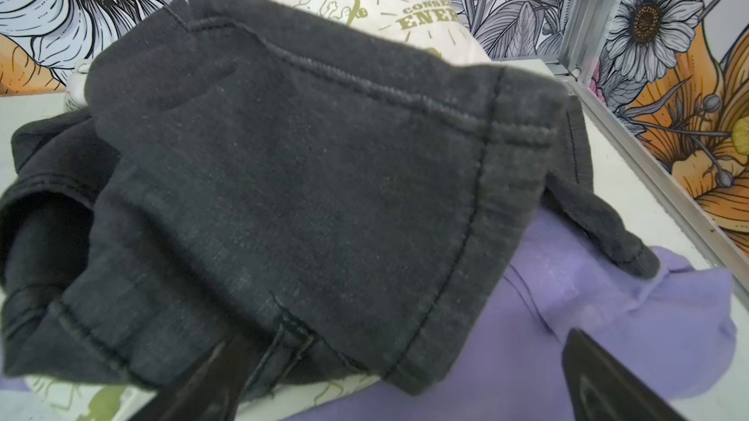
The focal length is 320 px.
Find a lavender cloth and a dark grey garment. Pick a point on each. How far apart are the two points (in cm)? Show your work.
Lavender cloth: at (660, 321), depth ≈ 15.2 cm
Dark grey garment: at (291, 188), depth ≈ 11.0 cm
Difference in the image plane ≈ 17.3 cm
Depth difference = 15.2 - 11.0 = 4.2 cm
Total distance = sqrt(difference in the image plane^2 + depth difference^2) = sqrt(17.3^2 + 4.2^2) = 17.8 cm
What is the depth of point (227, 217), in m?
0.10
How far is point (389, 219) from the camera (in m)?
0.10
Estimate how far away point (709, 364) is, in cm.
15.5
